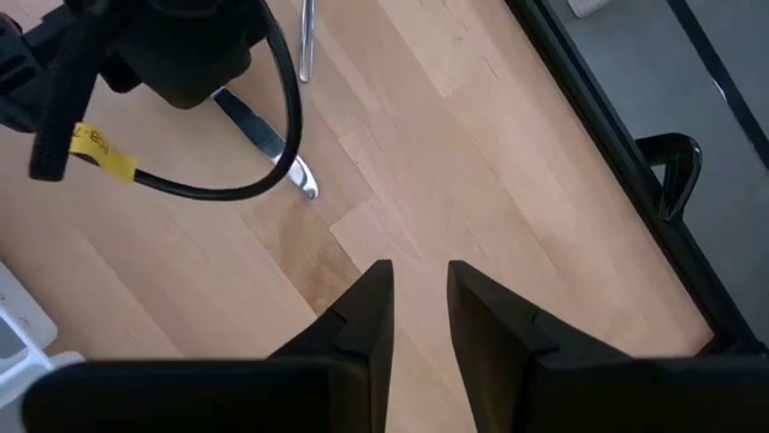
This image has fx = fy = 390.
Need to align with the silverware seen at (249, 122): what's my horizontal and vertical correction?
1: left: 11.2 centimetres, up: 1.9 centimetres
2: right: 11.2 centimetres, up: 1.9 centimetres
1: left: 11.2 centimetres, up: 1.9 centimetres
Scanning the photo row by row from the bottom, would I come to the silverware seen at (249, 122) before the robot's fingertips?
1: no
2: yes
1: no
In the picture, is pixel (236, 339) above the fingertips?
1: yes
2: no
2: no
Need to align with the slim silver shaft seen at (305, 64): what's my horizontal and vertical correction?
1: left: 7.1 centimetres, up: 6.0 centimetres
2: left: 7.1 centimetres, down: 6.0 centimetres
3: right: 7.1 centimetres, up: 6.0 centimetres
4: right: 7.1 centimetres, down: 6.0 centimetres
1: left: 7.1 centimetres, up: 6.0 centimetres
